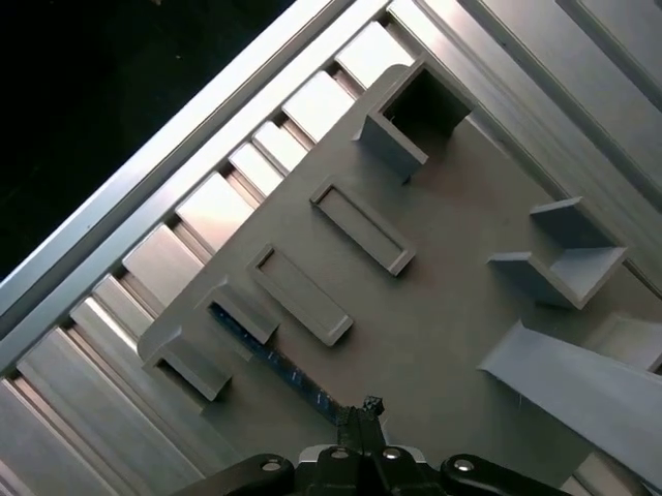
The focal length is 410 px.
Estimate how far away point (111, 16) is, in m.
1.023
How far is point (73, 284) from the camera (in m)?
0.216
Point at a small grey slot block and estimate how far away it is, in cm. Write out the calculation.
Pixel: (334, 198)
Opposite edges: (320, 186), (407, 264)
Apparent size = sqrt((407 - 320)^2 + (264 - 186)^2) = 117 px
Real size: about 5.7 cm
Depth = focal length * real size / apparent size = 410 * 5.7 / 117 = 20.0 cm
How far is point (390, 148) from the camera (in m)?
0.188
